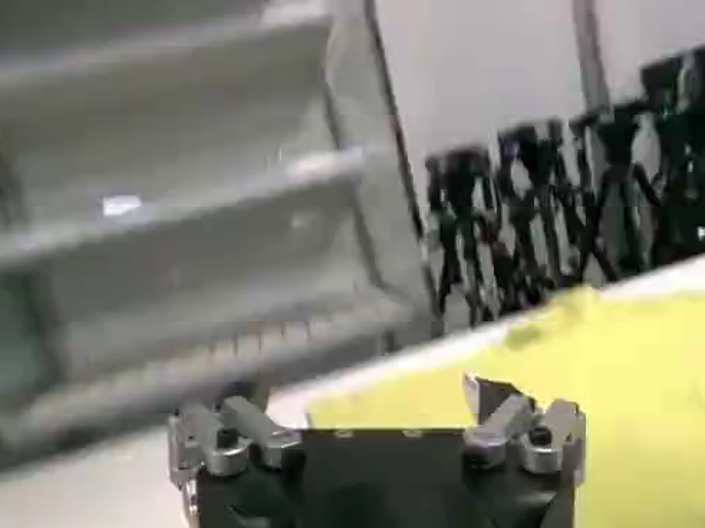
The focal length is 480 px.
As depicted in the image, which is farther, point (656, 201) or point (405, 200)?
point (656, 201)

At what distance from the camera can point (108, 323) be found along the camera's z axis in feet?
4.343

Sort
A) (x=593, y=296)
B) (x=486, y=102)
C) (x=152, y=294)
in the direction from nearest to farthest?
(x=593, y=296)
(x=152, y=294)
(x=486, y=102)

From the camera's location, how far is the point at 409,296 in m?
1.128

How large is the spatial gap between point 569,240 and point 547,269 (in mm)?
235

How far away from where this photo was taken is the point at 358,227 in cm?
142.6

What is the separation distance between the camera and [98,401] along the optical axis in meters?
0.968

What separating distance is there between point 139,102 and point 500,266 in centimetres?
107.9

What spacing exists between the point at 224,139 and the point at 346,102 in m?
0.402

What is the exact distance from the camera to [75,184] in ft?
4.259

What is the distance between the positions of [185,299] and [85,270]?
282 millimetres

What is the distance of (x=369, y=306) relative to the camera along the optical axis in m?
1.190

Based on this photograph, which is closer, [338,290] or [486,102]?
[338,290]

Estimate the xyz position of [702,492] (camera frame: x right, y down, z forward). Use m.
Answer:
(0.214, 0.140, 0.291)

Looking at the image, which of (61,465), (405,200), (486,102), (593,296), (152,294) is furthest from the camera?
(486,102)

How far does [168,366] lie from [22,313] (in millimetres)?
442

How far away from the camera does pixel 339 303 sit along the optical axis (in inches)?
50.33

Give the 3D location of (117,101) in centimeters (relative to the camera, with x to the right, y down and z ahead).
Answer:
(-64.5, -44.6, 127.9)

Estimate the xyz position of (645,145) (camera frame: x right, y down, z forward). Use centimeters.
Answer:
(102.6, -41.5, 168.3)

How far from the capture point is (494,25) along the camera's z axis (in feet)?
5.694

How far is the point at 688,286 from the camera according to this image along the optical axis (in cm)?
64.7
